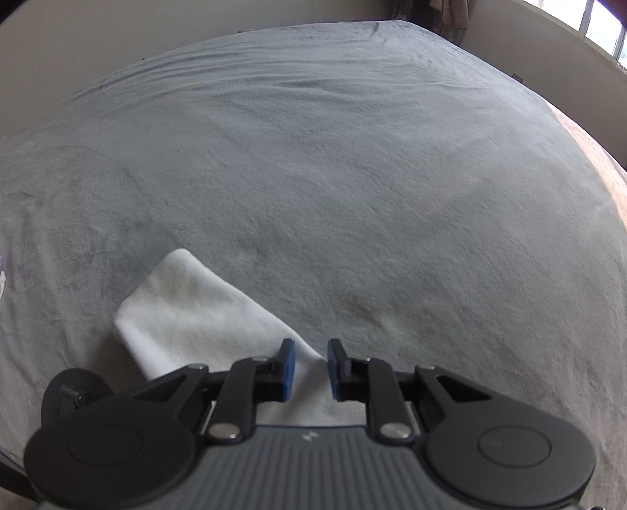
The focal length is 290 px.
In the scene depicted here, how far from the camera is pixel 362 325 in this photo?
0.610 ft

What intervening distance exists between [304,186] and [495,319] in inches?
7.66

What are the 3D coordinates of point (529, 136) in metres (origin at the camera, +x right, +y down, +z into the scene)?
(0.435, -0.277, 0.406)

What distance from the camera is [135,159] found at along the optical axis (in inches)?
10.57

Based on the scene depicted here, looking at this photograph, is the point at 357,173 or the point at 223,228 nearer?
the point at 223,228

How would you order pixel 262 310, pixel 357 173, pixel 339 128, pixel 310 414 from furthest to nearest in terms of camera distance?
pixel 339 128 > pixel 357 173 > pixel 262 310 > pixel 310 414

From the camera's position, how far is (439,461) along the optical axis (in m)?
0.048

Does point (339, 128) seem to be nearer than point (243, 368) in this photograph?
No

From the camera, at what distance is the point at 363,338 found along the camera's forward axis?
0.595ft

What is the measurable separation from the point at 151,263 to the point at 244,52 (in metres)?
0.539

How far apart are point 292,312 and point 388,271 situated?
7.7 cm

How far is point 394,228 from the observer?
23.2cm

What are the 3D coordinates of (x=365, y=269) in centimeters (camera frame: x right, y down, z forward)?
(4.0, -0.5, 20.9)

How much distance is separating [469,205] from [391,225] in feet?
0.332

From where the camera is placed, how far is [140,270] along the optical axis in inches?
7.73

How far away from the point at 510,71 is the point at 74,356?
2.416 m

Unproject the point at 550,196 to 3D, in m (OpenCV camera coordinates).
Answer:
(0.341, -0.113, 0.299)

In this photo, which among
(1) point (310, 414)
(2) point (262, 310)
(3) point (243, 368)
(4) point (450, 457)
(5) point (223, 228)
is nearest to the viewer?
(4) point (450, 457)

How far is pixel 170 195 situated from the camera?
23.9 centimetres

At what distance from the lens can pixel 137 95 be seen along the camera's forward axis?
0.364 meters

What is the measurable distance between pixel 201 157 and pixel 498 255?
0.996ft

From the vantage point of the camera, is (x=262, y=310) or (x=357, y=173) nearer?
(x=262, y=310)

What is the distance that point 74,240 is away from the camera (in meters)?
0.208
